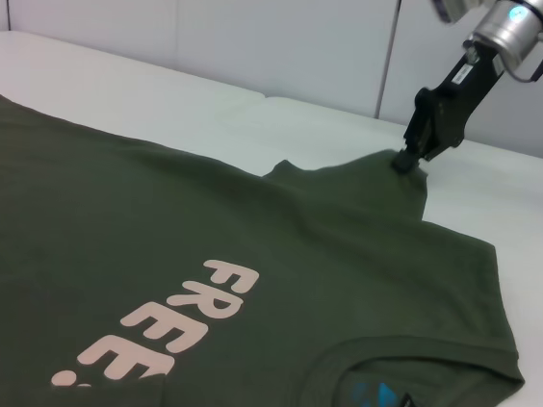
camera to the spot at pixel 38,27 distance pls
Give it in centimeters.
109.7 centimeters
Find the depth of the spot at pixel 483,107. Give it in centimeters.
81.5 centimeters
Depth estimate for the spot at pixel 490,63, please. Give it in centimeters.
59.4 centimeters
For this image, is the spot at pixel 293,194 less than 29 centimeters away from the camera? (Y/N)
N
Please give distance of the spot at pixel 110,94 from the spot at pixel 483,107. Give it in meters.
0.523 meters
